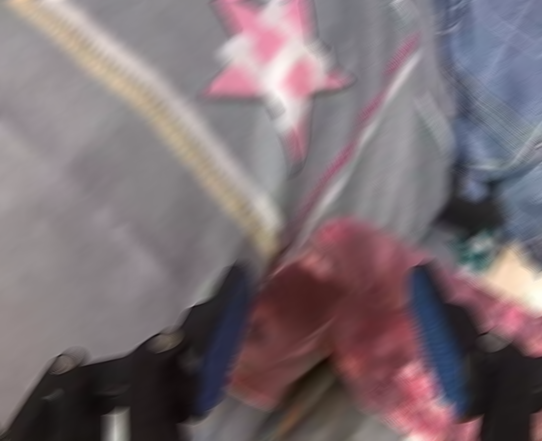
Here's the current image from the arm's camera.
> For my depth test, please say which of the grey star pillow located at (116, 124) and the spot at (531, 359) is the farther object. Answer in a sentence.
The grey star pillow located at (116, 124) lies farther out.
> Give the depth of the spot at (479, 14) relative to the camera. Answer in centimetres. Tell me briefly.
Looks like 24.9 centimetres.
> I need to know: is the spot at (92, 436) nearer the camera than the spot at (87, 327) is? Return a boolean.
True
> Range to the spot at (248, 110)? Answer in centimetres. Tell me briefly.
Roughly 17.6 centimetres from the viewpoint.
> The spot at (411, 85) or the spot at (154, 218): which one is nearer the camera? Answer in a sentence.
The spot at (154, 218) is in front.
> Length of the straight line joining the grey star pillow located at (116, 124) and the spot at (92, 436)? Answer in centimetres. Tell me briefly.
Close to 12.7 centimetres.
